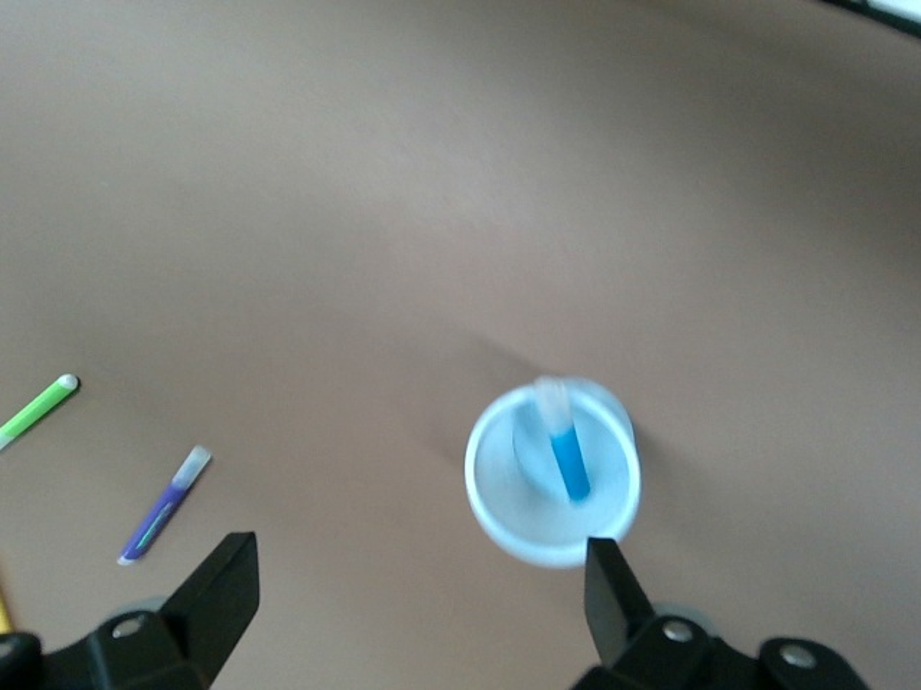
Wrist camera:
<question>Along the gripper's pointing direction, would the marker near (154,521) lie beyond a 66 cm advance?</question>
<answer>No</answer>
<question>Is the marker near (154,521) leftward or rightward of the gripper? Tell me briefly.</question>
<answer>Looks like left.</answer>
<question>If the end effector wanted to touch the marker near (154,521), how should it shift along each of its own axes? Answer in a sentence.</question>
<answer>Shift 25.0 cm left, 12.3 cm down and 29.7 cm forward.</answer>
